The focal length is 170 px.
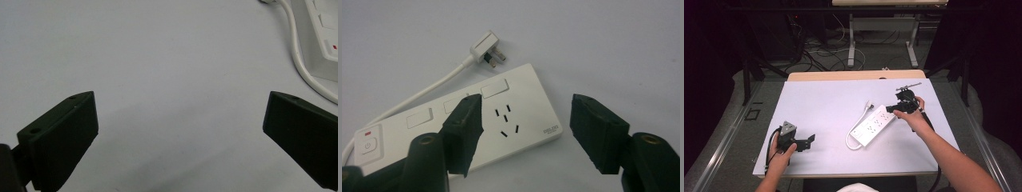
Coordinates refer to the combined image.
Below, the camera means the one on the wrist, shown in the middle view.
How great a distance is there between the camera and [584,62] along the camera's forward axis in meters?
0.211

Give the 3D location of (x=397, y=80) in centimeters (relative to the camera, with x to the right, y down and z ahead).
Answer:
(-15.5, -2.2, 23.6)

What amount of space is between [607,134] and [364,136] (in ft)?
0.752

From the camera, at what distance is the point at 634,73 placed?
0.198 meters

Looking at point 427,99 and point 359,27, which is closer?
point 427,99

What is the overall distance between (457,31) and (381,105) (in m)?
0.143

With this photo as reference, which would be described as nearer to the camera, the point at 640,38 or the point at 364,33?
the point at 640,38

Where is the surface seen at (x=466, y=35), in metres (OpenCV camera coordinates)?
(-0.062, -0.087, 0.247)

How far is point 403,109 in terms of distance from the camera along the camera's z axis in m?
0.218

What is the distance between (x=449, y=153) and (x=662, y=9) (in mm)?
300

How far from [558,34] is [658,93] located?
132mm

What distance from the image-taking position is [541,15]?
24.3cm

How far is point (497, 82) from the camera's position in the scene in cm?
18.8

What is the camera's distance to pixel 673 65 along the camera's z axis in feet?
0.643

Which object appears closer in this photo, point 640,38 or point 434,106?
point 434,106

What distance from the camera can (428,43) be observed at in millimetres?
252

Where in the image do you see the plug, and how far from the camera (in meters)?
(487, 48), 0.198 meters

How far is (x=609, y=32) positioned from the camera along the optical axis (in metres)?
0.220

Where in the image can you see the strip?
[517, 120]
